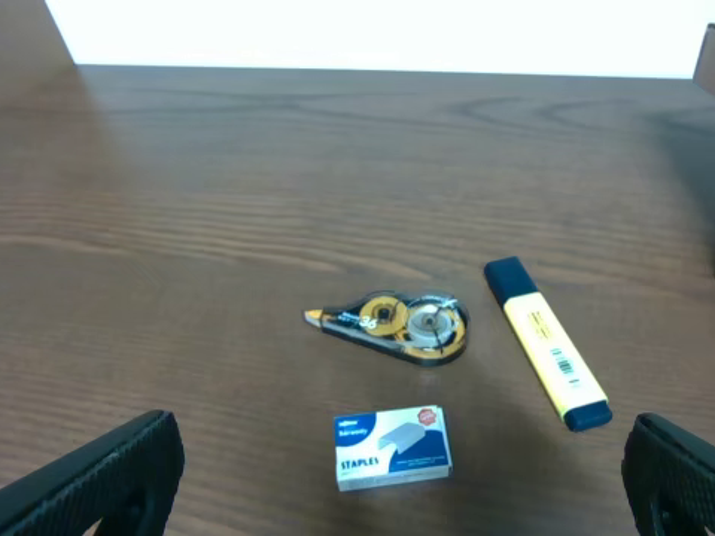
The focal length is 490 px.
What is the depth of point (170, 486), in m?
0.09
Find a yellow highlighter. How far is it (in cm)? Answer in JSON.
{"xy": [568, 380], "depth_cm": 24.6}
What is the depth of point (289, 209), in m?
0.38
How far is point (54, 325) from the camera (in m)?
0.30
